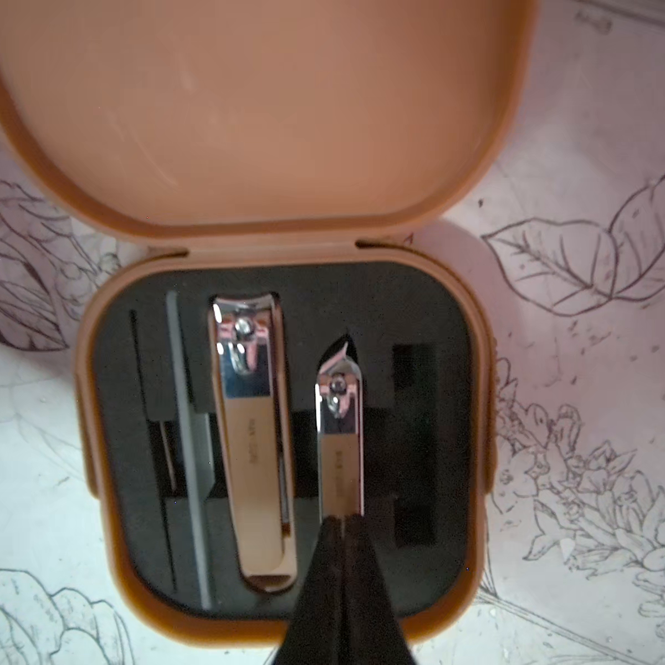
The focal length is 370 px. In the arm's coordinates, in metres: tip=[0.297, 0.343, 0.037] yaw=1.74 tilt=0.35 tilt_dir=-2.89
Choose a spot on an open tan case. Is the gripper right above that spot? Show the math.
Open tan case: pixel (83, 402)
Spot straight below the gripper: (346, 483)
Offset right in the picture ≈ -0.069 m
Offset up in the picture ≈ 0.030 m
Picture right, in the arm's axes = (cos(yaw), sin(yaw)) = (cos(1.74), sin(1.74)) = (-0.168, 0.986)
Picture up, in the arm's axes = (-sin(yaw), cos(yaw)) = (-0.986, -0.168)
Move = offset right * picture right + offset up * picture up = -0.069 * (-0.168, 0.986) + 0.030 * (-0.986, -0.168) = (-0.018, -0.073) m
Target = tip + move = (0.297, 0.343) + (-0.018, -0.073) = (0.279, 0.270) m
Length of the move = sqrt((-0.018)^2 + (-0.073)^2) = 0.075 m
Lined up (within 0.02 m)? 0.075 >= 0.02, so no
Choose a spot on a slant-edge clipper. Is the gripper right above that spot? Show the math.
Slant-edge clipper: pixel (338, 426)
Spot straight below the gripper: (346, 483)
Offset right in the picture ≈ -0.002 m
Offset up in the picture ≈ 0.025 m
Picture right, in the arm's axes = (cos(yaw), sin(yaw)) = (cos(1.74), sin(1.74)) = (-0.168, 0.986)
Picture up, in the arm's axes = (-sin(yaw), cos(yaw)) = (-0.986, -0.168)
Move = offset right * picture right + offset up * picture up = -0.002 * (-0.168, 0.986) + 0.025 * (-0.986, -0.168) = (-0.024, -0.006) m
Target = tip + move = (0.297, 0.343) + (-0.024, -0.006) = (0.273, 0.337) m
Length of the move = sqrt((-0.024)^2 + (-0.006)^2) = 0.025 m
Lined up (within 0.02 m)? 0.025 >= 0.02, so no
